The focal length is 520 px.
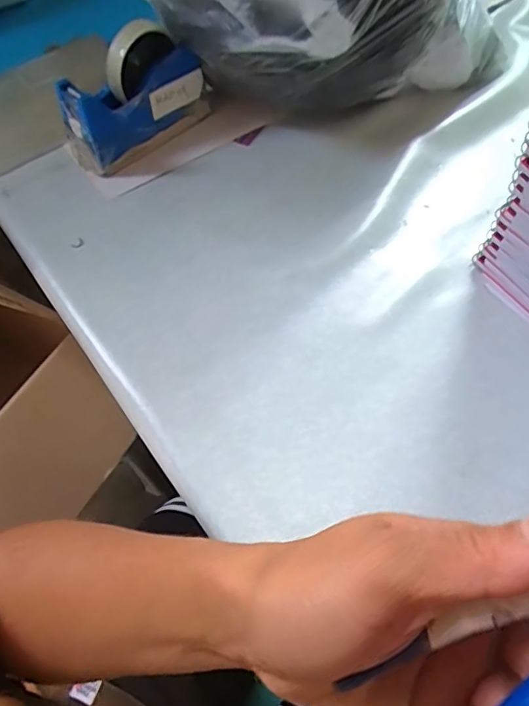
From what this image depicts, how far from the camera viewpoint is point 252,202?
1.814 ft

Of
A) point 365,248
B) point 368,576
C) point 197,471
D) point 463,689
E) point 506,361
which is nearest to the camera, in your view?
point 368,576

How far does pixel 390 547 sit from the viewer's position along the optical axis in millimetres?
146

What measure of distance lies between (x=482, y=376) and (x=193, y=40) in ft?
1.46

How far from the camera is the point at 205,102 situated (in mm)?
601

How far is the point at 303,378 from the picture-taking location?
44.4 cm

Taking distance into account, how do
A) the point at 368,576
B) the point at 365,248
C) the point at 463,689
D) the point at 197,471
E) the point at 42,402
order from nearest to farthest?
1. the point at 368,576
2. the point at 463,689
3. the point at 197,471
4. the point at 365,248
5. the point at 42,402

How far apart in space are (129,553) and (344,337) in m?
0.28

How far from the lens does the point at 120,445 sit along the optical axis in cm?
60.8

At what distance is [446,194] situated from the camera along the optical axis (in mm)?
546

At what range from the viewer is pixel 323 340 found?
46.2 cm

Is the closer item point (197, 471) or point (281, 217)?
point (197, 471)

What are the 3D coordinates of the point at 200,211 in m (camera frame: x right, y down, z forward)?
(-0.067, -0.148, 0.540)

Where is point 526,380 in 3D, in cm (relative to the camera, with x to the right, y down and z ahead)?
(22.0, 2.3, 43.3)

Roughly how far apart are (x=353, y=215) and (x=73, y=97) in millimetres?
307

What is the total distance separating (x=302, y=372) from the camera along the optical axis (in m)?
0.45

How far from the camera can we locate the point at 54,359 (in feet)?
1.92

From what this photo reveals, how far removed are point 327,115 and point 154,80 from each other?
7.78 inches

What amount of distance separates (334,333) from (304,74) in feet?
0.89

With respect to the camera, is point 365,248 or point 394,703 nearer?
point 394,703

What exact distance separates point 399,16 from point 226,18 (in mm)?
169

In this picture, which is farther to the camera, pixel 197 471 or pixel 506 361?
pixel 506 361

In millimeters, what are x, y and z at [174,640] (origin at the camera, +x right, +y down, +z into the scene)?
(-36, 114, 204)
